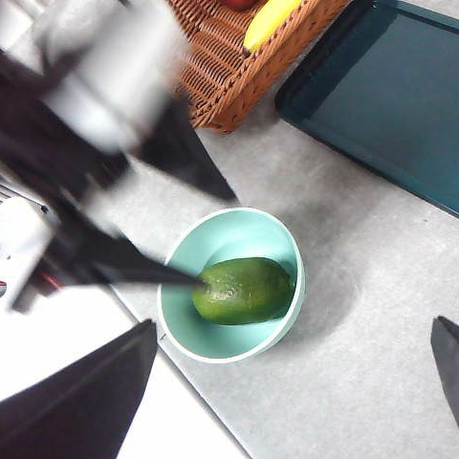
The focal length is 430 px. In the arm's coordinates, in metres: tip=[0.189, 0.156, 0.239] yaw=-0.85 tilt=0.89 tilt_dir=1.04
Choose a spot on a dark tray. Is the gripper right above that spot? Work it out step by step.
Dark tray: at (441, 115)
Spot straight below the gripper: (405, 399)
Offset right in the image ≈ 0.057 m
Offset up in the image ≈ 0.227 m
Image right, in the arm's axes = (cos(yaw), sin(yaw)) = (cos(-0.85), sin(-0.85)) = (0.660, -0.751)
Image up, in the arm's axes = (-sin(yaw), cos(yaw)) = (0.751, 0.660)
Move = offset right · image right + offset up · image up = 0.057 · (0.660, -0.751) + 0.227 · (0.751, 0.660) = (0.208, 0.107) m
New position = tip + move = (0.189, 0.156) + (0.208, 0.107) = (0.397, 0.263) m
Distance to move = √(0.208² + 0.107²) = 0.234 m
Lined up (within 0.02 m)? 0.234 ≥ 0.02, so no
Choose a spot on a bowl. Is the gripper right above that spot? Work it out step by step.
Bowl: at (231, 235)
Spot straight below the gripper: (405, 399)
Offset right in the image ≈ -0.128 m
Offset up in the image ≈ 0.131 m
Image right, in the arm's axes = (cos(yaw), sin(yaw)) = (cos(-0.85), sin(-0.85)) = (0.660, -0.751)
Image up, in the arm's axes = (-sin(yaw), cos(yaw)) = (0.751, 0.660)
Move = offset right · image right + offset up · image up = -0.128 · (0.660, -0.751) + 0.131 · (0.751, 0.660) = (0.014, 0.183) m
New position = tip + move = (0.189, 0.156) + (0.014, 0.183) = (0.203, 0.339) m
Distance to move = √(0.014² + 0.183²) = 0.184 m
Lined up (within 0.02 m)? 0.184 ≥ 0.02, so no
